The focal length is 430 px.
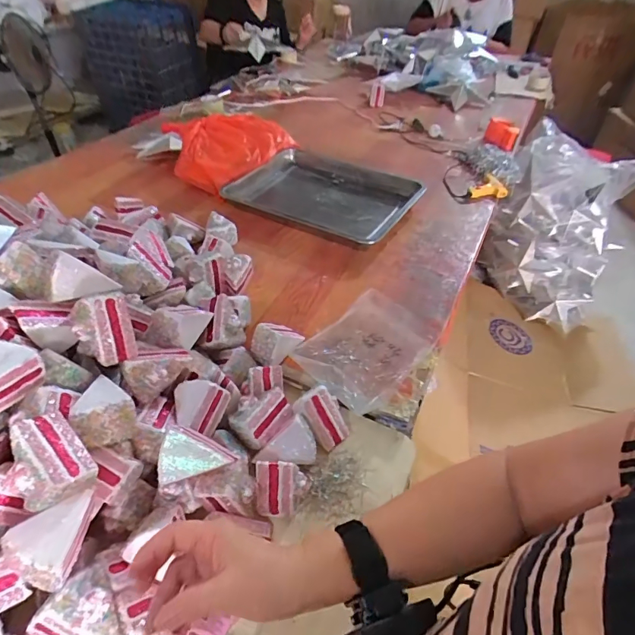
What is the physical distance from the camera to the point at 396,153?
4.591 feet

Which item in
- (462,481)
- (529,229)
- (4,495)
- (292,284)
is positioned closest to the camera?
(462,481)

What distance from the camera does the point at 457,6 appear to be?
92.33 inches

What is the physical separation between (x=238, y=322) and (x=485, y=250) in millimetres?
1429

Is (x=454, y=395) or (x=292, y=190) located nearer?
(x=292, y=190)

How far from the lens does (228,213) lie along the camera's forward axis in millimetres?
1004

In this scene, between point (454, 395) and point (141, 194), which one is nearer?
point (141, 194)

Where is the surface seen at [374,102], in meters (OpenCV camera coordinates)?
(0.225, -0.842, 1.683)

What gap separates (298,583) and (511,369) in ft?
4.965

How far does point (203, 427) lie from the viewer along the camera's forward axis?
57.3 centimetres

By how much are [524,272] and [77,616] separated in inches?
71.65

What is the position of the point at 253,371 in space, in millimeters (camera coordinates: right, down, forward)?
(-95, 79, 633)

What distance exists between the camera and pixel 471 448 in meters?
1.484

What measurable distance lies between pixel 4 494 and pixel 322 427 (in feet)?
1.255

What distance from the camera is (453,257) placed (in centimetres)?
97.3

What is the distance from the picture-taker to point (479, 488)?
0.374 metres

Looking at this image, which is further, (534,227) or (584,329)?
(584,329)

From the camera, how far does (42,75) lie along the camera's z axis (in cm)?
203.4

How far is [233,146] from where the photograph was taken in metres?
1.143

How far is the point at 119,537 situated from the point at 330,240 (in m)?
0.687

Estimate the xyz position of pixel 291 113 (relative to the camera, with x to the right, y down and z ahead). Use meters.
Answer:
(-0.091, -0.710, 1.493)

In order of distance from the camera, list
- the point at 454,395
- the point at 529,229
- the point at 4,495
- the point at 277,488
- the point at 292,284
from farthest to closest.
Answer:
the point at 529,229, the point at 454,395, the point at 292,284, the point at 277,488, the point at 4,495

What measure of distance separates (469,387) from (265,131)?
3.604 feet
